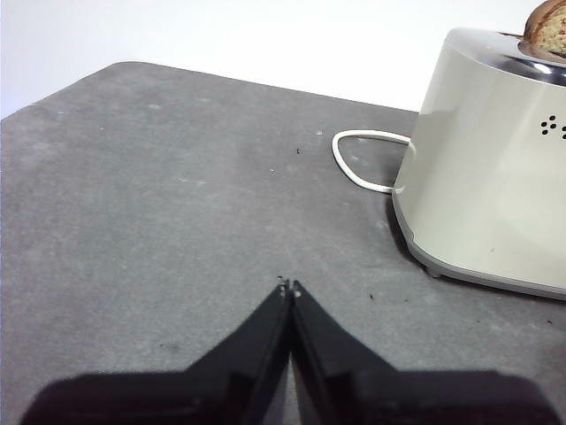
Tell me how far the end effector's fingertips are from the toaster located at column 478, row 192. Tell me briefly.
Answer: 21.3cm from the fingertips.
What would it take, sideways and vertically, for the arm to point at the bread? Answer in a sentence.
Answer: Move 20.2cm to the right and 9.6cm up to align with the bread.
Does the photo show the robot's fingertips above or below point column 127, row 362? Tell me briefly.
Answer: The robot's fingertips appear above point column 127, row 362 in the photo.
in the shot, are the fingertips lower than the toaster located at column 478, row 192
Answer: Yes.
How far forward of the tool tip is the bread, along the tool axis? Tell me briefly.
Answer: 23.2cm forward.
